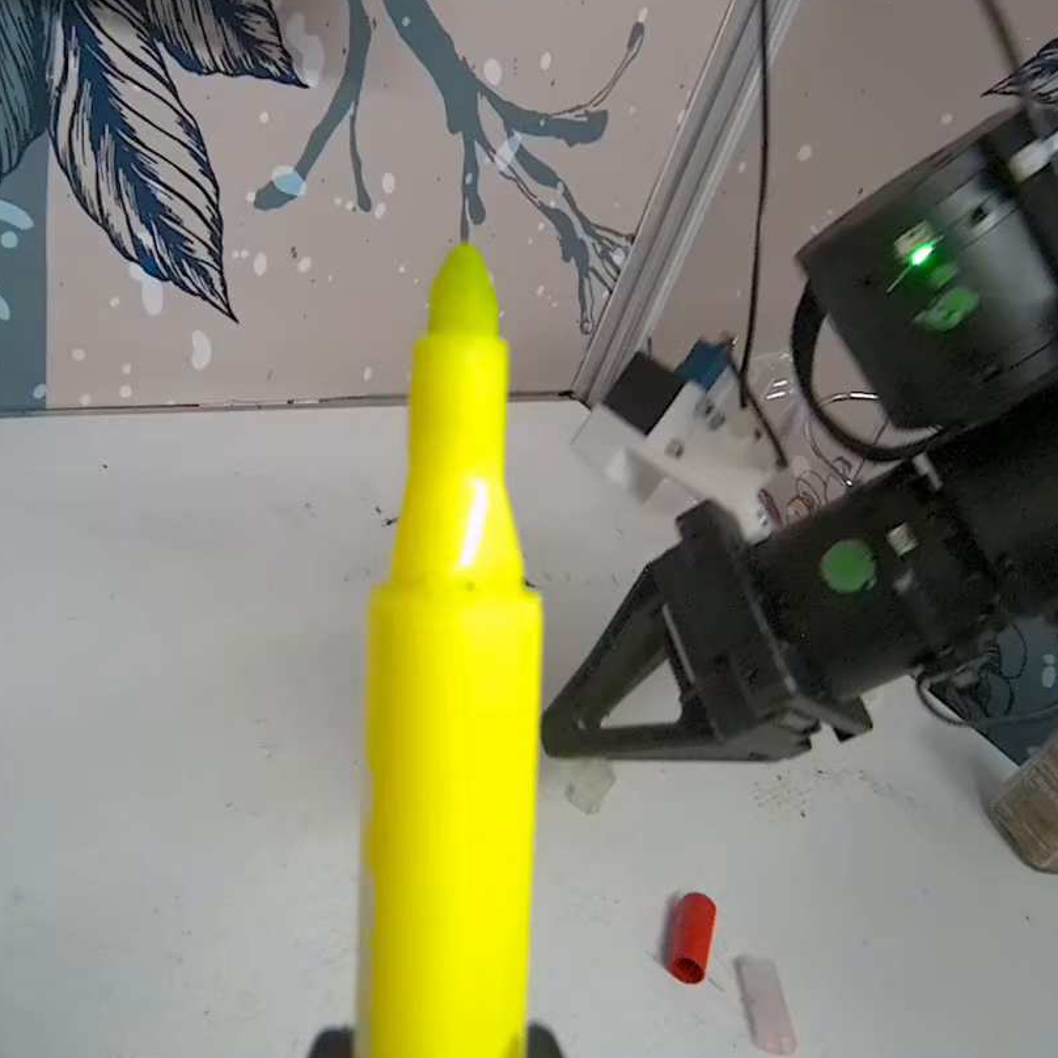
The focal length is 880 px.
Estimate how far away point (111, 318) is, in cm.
61.8
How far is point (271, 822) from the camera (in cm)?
39.0
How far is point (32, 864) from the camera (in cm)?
34.0
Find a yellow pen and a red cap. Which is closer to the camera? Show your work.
Yellow pen: at (455, 610), depth ≈ 6.5 cm
Red cap: at (690, 922), depth ≈ 40.9 cm
Compare the depths: 6.5 < 40.9
Answer: yellow pen
